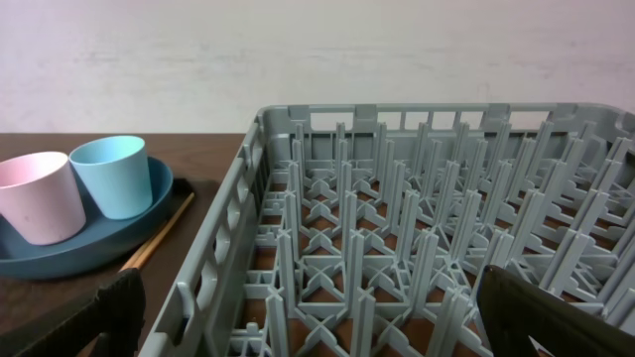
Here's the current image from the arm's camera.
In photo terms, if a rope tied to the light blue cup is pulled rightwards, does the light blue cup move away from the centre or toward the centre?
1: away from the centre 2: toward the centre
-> 2: toward the centre
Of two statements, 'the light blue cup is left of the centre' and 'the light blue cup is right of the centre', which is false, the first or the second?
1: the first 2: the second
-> 2: the second
